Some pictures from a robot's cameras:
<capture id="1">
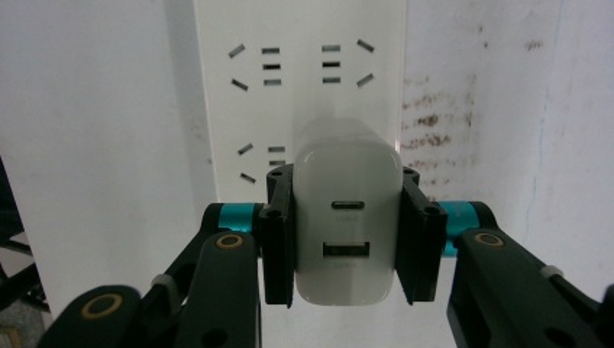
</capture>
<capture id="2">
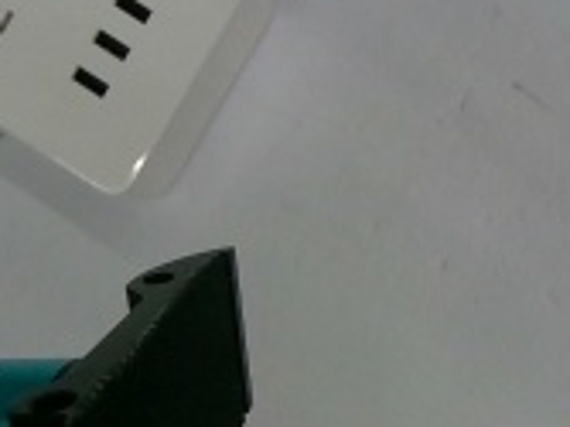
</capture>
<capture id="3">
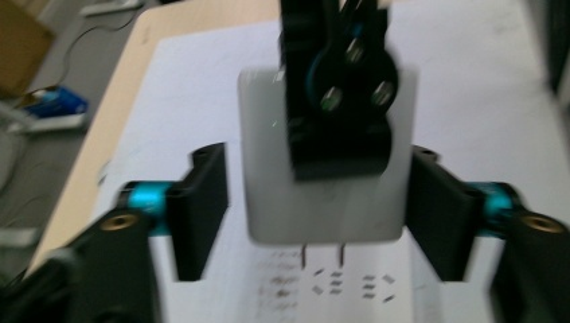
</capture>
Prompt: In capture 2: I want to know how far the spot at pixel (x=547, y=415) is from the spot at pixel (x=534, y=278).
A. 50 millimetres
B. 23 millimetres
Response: A

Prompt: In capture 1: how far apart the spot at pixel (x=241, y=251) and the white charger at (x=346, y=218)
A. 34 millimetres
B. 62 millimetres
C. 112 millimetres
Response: A

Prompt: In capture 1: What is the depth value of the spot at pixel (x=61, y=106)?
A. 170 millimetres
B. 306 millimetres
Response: A

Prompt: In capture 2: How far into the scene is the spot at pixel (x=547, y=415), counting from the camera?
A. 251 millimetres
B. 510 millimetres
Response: A

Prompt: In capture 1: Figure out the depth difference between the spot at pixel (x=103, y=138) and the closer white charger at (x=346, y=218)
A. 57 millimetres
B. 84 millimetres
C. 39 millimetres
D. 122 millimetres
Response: B

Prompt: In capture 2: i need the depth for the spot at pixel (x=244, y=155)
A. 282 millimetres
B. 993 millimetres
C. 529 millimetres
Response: A

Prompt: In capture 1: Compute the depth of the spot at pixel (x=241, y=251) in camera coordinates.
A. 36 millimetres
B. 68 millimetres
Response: B

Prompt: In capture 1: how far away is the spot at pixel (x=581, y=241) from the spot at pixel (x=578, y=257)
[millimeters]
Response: 10 millimetres.

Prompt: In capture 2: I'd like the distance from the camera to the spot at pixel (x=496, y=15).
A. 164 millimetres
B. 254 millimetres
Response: B

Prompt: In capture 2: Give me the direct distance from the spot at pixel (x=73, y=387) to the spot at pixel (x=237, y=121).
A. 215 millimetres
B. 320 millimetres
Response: A

